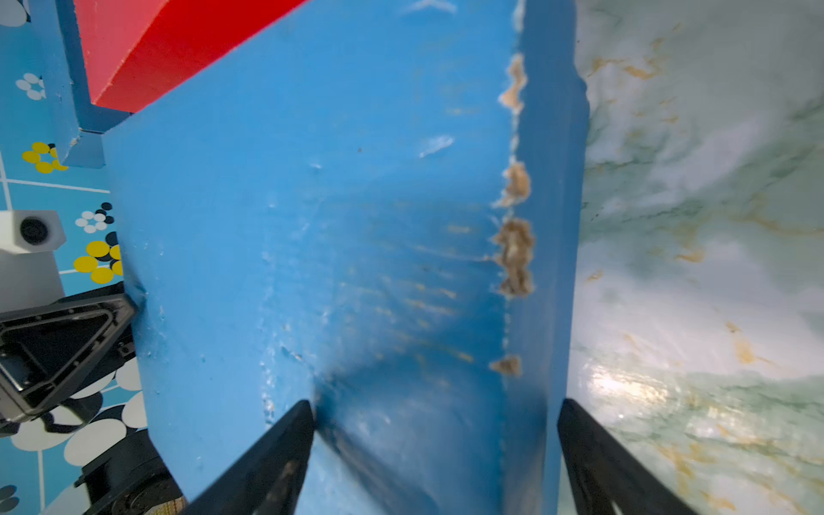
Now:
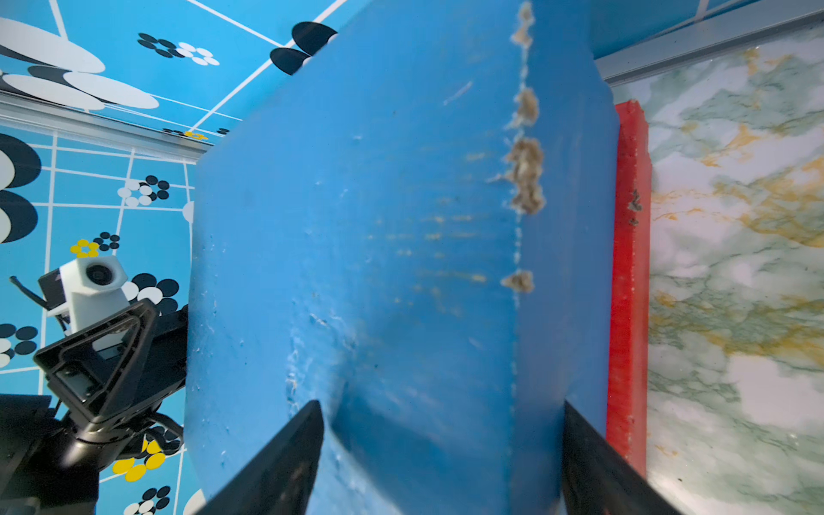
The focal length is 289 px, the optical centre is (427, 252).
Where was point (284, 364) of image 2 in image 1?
moved
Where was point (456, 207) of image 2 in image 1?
moved
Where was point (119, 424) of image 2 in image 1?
moved
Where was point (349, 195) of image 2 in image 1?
moved
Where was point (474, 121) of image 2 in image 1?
moved
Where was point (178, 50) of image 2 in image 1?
out of view
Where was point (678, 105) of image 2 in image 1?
out of view
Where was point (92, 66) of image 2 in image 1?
out of view
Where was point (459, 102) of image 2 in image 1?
moved
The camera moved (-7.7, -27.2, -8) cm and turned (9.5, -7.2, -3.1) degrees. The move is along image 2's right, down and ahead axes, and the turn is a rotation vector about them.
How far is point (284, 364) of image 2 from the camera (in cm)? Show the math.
Match in image 1: it moved, so can't triangulate
Estimated depth: about 11.7 cm
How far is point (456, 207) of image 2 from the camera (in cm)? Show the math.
Match in image 1: it moved, so can't triangulate
Estimated depth: about 6.2 cm
